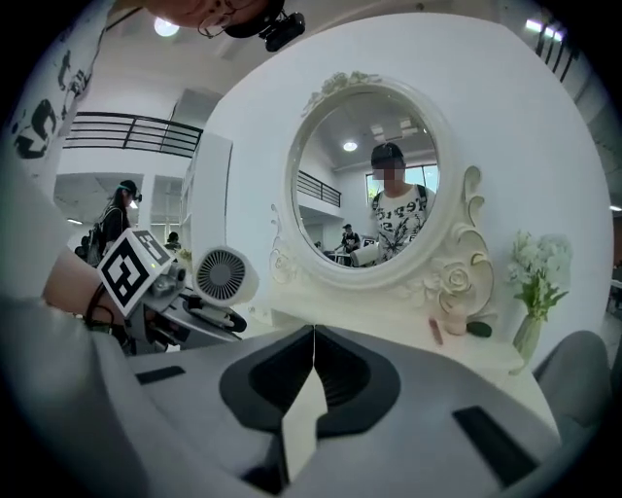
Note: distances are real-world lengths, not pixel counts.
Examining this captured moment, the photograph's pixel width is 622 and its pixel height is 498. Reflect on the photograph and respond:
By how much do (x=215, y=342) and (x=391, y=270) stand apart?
1.094 feet

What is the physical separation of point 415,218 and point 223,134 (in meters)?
1.981

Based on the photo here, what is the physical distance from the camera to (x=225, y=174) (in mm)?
1008

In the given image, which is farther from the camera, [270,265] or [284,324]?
[270,265]

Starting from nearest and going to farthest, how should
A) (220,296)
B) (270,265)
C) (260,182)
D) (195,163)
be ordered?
(220,296) < (270,265) < (260,182) < (195,163)

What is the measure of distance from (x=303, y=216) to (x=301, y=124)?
1.150 ft

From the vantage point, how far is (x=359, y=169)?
396 mm

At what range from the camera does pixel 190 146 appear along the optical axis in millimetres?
2271

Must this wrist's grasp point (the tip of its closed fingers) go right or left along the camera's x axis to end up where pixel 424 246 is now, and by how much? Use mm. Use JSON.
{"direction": "right", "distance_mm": 234}

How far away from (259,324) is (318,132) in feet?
2.346

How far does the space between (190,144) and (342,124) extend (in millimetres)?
3854

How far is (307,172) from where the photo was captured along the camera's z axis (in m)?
0.508

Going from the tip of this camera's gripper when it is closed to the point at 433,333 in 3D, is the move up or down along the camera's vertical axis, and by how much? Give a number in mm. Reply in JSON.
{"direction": "down", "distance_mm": 104}

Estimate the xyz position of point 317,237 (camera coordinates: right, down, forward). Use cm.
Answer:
(1.6, -4.1, 48.7)

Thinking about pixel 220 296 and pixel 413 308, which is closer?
pixel 220 296

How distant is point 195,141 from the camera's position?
7.631 feet

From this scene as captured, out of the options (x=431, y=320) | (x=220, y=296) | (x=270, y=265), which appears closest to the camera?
(x=220, y=296)

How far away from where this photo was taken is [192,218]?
2.801 ft

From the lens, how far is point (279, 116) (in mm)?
584

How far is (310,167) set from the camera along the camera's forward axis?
500 millimetres

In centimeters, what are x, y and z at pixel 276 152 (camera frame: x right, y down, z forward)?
(-16.6, -45.1, 59.4)

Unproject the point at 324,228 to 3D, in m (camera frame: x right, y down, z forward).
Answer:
(0.038, -0.072, 0.475)

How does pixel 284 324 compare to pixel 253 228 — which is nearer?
pixel 284 324

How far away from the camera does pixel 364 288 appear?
341 mm

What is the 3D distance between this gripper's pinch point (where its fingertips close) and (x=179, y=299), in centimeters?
16.9

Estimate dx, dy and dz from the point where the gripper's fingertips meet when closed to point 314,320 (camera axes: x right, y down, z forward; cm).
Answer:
(1.1, 10.3, 20.0)

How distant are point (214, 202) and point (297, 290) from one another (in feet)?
3.184
